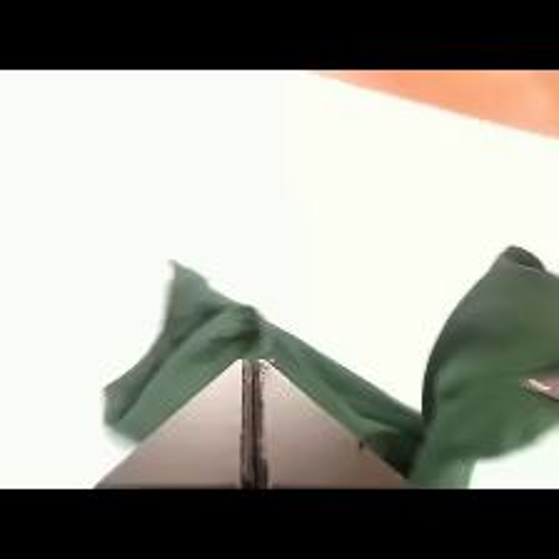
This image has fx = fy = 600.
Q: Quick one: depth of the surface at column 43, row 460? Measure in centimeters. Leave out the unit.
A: 41.8
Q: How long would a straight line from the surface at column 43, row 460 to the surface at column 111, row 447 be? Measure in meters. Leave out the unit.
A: 0.048
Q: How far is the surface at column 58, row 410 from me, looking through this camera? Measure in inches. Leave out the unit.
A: 17.0
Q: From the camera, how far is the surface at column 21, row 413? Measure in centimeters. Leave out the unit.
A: 41.9
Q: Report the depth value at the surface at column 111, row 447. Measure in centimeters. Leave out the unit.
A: 44.4
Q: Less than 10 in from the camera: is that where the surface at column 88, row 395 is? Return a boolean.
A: False
